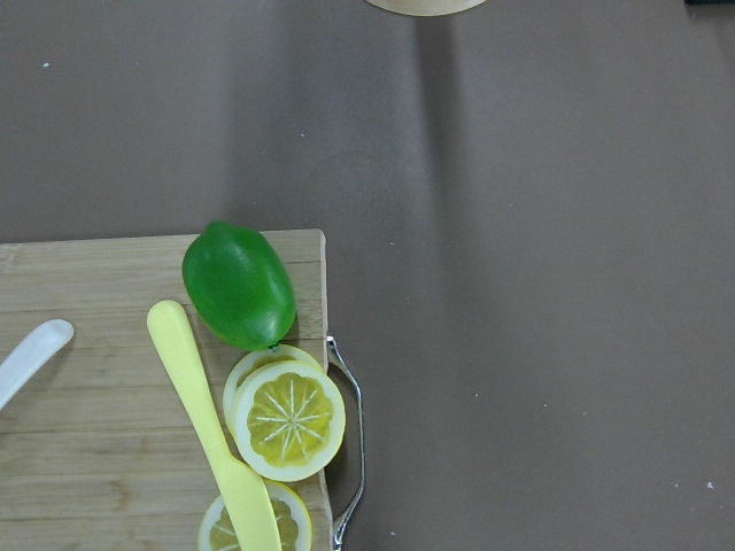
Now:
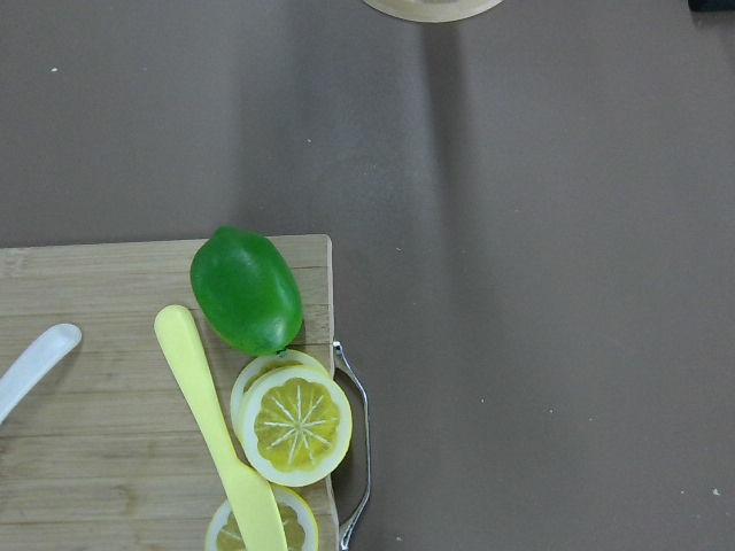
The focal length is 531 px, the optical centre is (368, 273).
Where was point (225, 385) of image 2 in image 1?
[218, 380]
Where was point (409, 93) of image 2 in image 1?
[402, 87]
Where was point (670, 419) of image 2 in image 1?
[664, 413]
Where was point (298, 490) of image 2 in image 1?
[291, 485]
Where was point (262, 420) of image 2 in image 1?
[255, 415]
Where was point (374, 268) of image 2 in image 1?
[368, 262]
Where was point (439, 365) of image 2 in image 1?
[433, 360]
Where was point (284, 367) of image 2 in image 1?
[277, 362]
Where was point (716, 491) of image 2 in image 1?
[710, 485]
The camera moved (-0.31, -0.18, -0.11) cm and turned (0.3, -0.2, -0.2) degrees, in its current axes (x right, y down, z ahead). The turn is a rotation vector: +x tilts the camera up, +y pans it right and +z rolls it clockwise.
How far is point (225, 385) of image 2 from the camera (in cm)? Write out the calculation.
In image 1: (218, 380)
Lens distortion: small
Corrected for the turn = (218, 380) rotated by (-0.3, 0.2, 0.2) degrees = (219, 382)
Shift in x = 219 - 225 = -6 px, too small to triangulate
Estimated depth ≈ 29.3 cm
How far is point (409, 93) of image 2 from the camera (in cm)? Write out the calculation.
In image 1: (402, 87)
Lens distortion: small
Corrected for the turn = (402, 87) rotated by (-0.3, 0.2, 0.2) degrees = (404, 90)
Shift in x = 404 - 409 = -5 px, too small to triangulate
Estimated depth ≈ 34.9 cm
